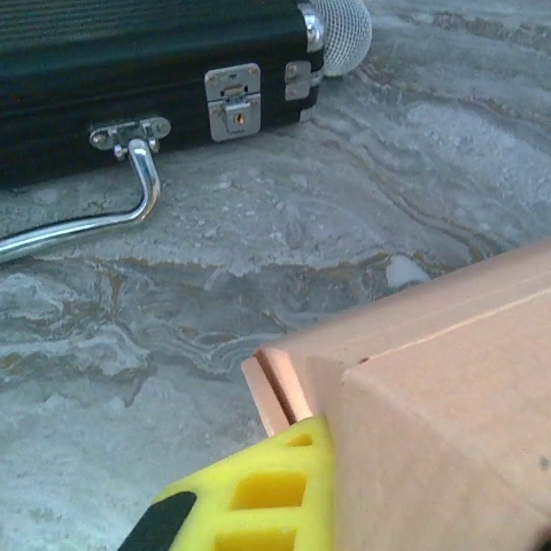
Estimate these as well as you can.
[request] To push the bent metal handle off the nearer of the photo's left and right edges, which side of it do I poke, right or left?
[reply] right
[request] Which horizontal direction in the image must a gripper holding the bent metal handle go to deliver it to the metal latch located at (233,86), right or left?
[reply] right
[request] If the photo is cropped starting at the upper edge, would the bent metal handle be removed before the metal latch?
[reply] no
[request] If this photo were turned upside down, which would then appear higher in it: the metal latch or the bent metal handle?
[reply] the bent metal handle
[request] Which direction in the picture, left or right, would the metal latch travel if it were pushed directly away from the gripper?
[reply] left
